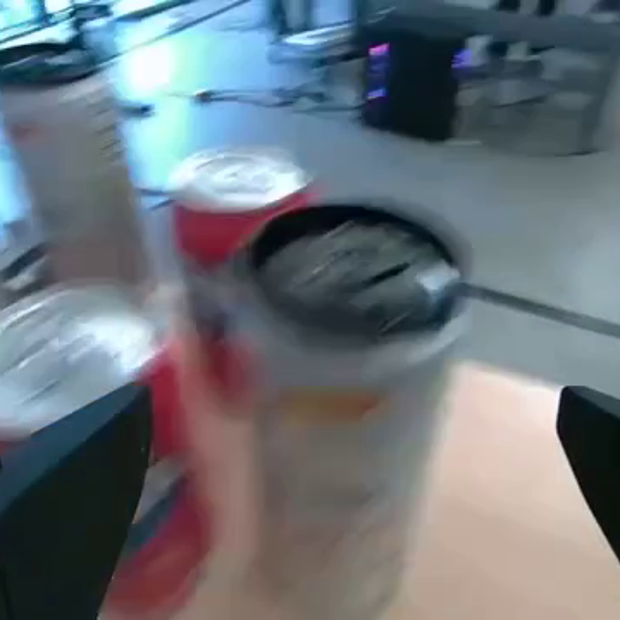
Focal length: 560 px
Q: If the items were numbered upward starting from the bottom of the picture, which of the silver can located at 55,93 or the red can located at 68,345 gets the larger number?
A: the silver can
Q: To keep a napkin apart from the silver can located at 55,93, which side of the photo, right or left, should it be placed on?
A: right
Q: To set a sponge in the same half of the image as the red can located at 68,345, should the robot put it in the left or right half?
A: left
